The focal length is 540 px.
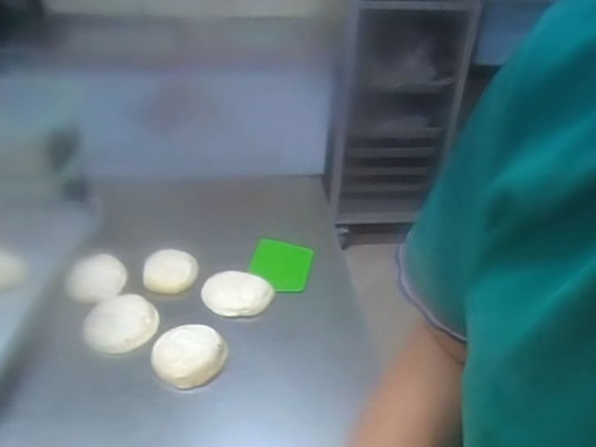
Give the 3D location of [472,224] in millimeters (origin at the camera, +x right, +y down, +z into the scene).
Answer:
(103, 1, 324)

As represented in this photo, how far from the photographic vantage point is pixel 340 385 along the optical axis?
66.6 cm

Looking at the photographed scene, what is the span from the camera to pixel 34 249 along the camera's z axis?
3.360 feet

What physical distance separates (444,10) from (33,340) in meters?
1.543

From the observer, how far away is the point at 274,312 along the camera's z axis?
0.741 m

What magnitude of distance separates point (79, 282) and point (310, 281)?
12.98 inches

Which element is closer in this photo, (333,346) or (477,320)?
(477,320)

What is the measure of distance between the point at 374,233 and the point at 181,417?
5.508ft

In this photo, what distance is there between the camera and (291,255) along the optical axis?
831mm

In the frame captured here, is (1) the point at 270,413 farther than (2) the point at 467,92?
No

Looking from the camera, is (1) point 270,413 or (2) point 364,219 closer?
(1) point 270,413

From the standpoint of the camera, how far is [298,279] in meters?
0.793

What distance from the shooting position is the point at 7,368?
2.047 ft

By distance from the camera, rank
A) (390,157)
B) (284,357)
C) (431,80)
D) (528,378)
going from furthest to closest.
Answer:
(390,157) → (431,80) → (284,357) → (528,378)

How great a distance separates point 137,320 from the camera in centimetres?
70.0

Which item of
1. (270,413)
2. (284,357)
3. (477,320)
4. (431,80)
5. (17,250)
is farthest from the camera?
(431,80)

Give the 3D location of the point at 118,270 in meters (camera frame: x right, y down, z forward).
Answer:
(-0.263, 0.068, 0.780)

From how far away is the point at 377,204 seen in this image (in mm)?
2184

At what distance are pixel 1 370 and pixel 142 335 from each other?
6.45 inches

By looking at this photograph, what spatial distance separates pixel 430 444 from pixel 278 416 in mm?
322

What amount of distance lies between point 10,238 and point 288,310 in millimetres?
578

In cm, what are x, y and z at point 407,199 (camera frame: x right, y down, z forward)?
(44.0, -9.8, 218.2)

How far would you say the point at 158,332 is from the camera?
69.2 centimetres
